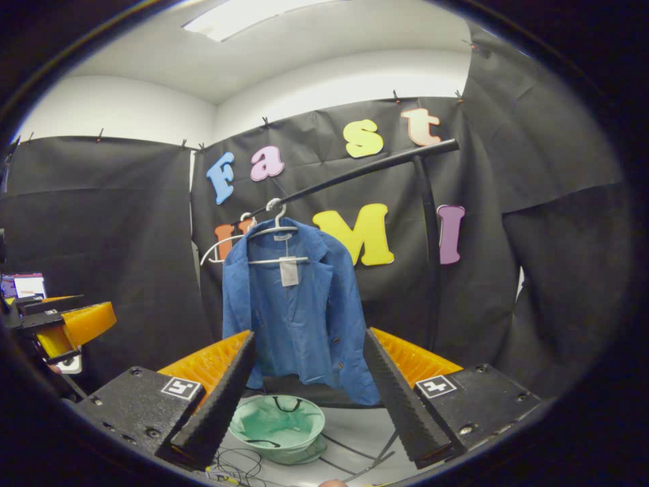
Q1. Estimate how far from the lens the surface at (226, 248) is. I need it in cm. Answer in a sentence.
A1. Looking through the camera, the surface at (226, 248) is about 115.2 cm away.

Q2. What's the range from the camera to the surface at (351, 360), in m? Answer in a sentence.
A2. Looking through the camera, the surface at (351, 360) is about 0.508 m away.

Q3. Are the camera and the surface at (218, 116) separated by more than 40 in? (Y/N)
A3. Y

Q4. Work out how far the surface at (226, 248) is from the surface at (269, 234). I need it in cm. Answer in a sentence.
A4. As the crow flies, the surface at (226, 248) to the surface at (269, 234) is 67.4 cm.

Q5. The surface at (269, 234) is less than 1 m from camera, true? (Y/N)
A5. Y

